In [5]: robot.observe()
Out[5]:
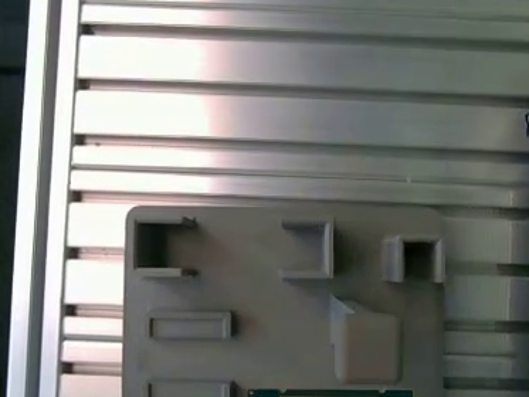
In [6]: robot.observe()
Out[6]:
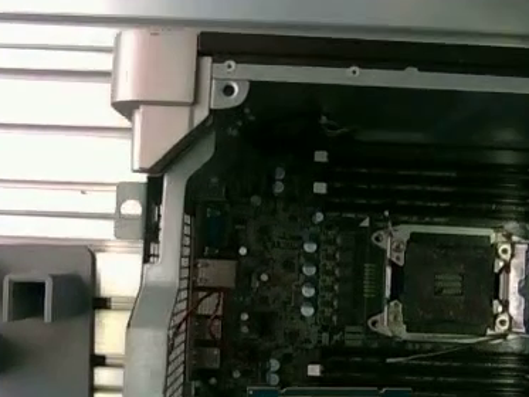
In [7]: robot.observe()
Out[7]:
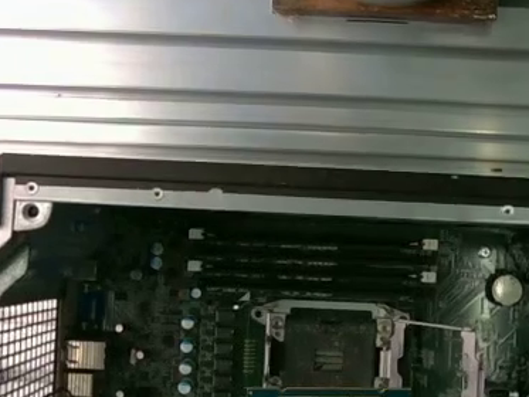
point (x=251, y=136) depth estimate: 400 mm
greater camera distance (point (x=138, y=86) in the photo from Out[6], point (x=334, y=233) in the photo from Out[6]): point (x=334, y=233) in the photo from Out[6]
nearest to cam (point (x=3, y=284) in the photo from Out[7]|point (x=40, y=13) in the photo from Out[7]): point (x=3, y=284) in the photo from Out[7]
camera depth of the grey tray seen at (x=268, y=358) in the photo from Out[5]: 377 mm
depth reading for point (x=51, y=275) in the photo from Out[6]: 354 mm
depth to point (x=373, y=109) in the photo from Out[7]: 398 mm
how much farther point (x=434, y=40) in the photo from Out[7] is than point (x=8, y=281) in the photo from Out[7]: 164 mm
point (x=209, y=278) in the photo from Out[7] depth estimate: 365 mm
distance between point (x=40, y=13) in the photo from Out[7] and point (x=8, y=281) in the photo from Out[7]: 250 mm
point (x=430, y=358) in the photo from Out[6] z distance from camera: 355 mm
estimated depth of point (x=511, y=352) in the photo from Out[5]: 377 mm
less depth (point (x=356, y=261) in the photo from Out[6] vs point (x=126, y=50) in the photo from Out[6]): point (x=126, y=50) in the photo from Out[6]
